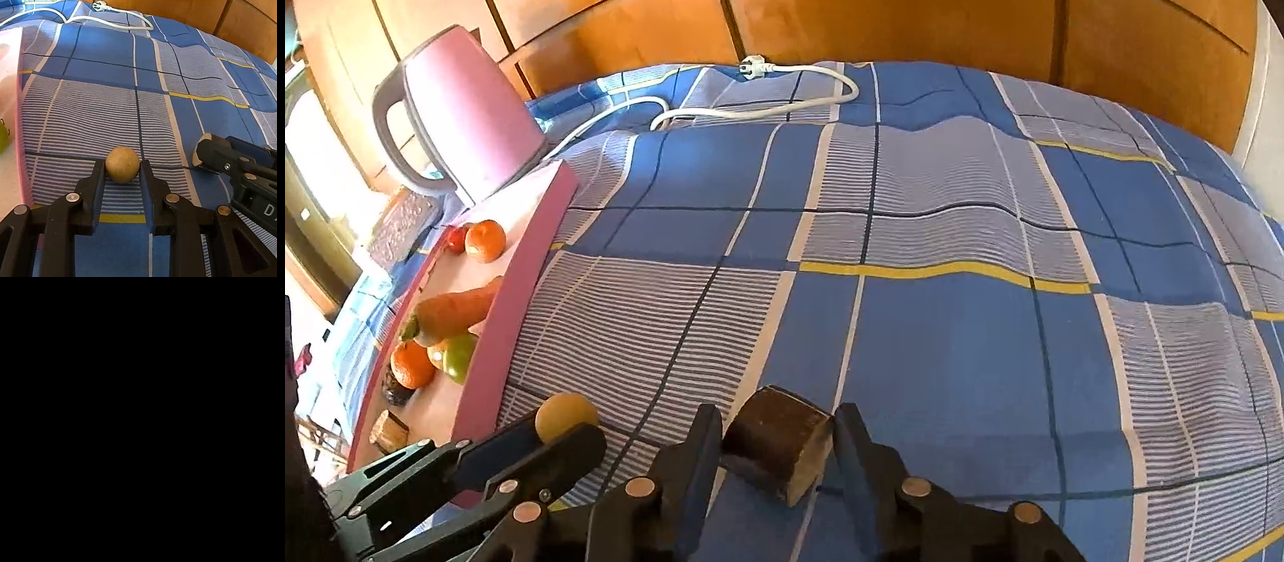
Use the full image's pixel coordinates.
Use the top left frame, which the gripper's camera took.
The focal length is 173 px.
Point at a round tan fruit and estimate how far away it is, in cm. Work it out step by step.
Location: (121, 164)
Endpoints: (122, 146), (122, 183)
Size in the image = 183 − 146 = 37 px
Real size ≈ 2.6 cm
Depth = focal length × real size / size in the image = 173 × 2.6 / 37 = 12.2 cm
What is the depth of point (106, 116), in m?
0.177
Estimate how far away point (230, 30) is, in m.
0.437
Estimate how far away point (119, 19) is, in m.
0.338
